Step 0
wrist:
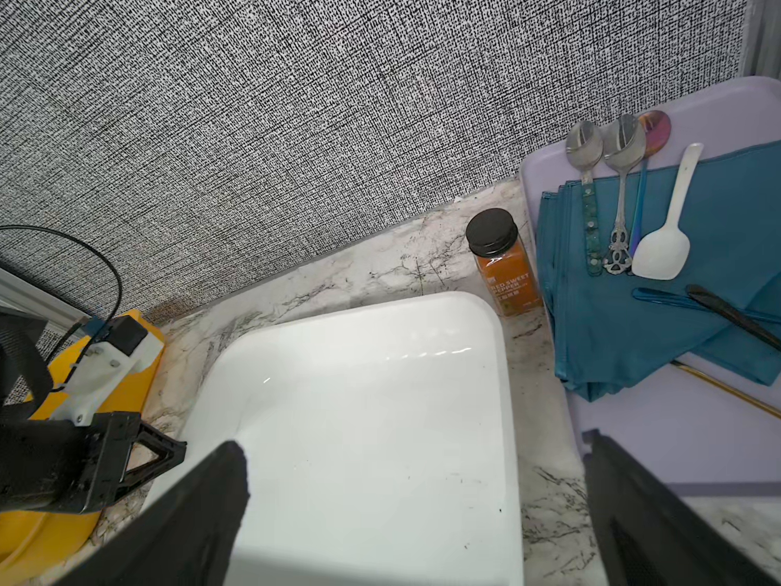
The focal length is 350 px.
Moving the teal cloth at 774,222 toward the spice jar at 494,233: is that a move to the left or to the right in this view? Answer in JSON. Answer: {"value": "left"}
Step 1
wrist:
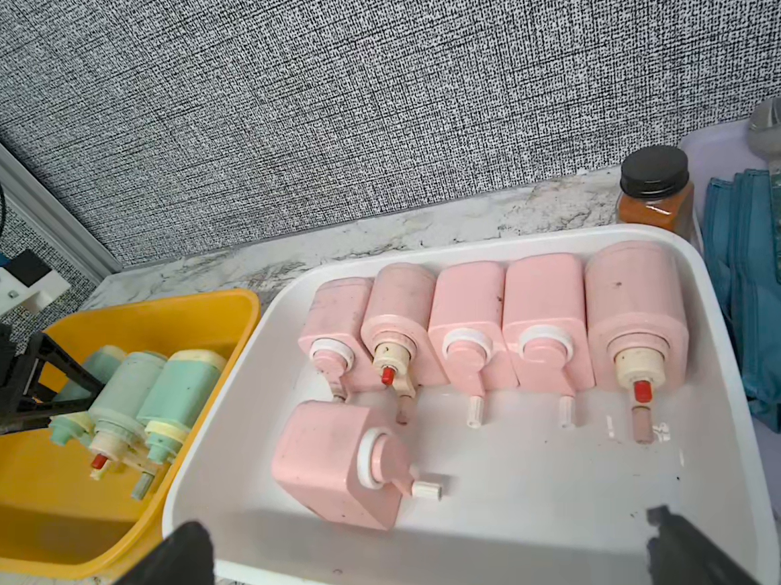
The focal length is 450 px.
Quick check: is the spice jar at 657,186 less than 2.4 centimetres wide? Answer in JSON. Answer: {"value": false}
